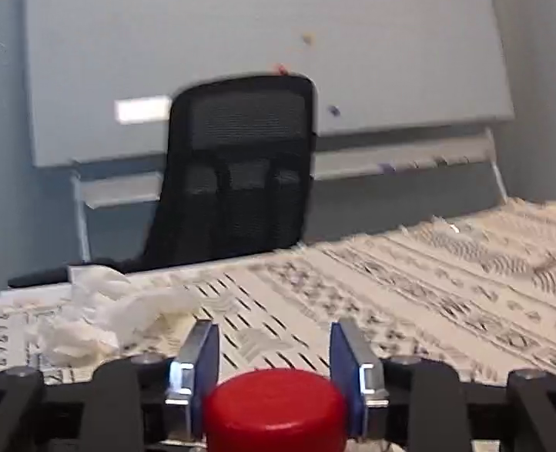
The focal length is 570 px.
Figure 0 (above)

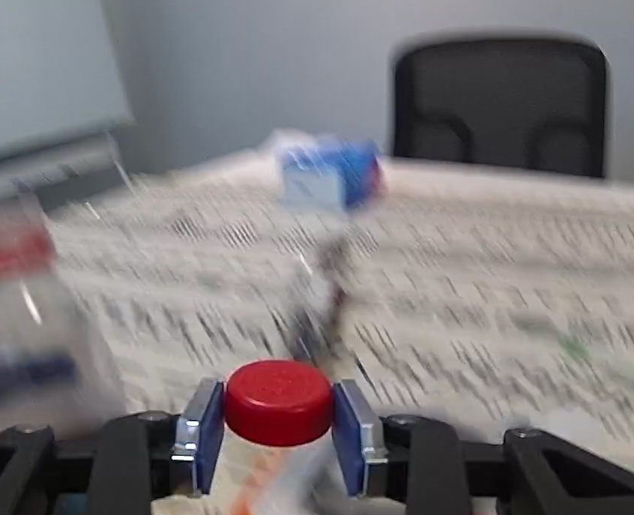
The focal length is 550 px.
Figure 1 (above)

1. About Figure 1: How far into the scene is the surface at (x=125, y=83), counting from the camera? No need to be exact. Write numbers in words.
two hundred thirty-seven centimetres
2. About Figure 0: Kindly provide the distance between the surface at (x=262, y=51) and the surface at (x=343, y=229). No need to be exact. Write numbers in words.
seventy centimetres
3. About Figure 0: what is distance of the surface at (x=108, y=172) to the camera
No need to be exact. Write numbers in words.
one hundred eighty-three centimetres
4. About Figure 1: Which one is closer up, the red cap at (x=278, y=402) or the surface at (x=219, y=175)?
the red cap at (x=278, y=402)
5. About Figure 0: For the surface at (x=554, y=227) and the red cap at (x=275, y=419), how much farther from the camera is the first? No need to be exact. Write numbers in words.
sixty-seven centimetres
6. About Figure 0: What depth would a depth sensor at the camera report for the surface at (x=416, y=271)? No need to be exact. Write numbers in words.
sixty-eight centimetres
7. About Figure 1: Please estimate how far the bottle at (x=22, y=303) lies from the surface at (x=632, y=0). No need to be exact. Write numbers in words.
one hundred sixty-nine centimetres
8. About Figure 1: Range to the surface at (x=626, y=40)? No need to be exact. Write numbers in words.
one hundred thirty-five centimetres
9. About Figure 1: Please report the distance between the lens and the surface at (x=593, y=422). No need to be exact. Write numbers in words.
thirty centimetres
